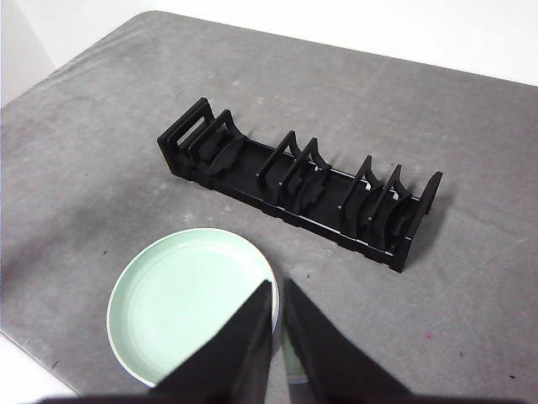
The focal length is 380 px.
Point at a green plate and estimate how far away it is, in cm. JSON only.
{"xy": [183, 286], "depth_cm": 50.4}
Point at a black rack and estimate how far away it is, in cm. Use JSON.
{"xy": [371, 216], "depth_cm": 46.6}
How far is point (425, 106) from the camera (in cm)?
69.0
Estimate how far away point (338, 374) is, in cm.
7.1
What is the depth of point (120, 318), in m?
0.48
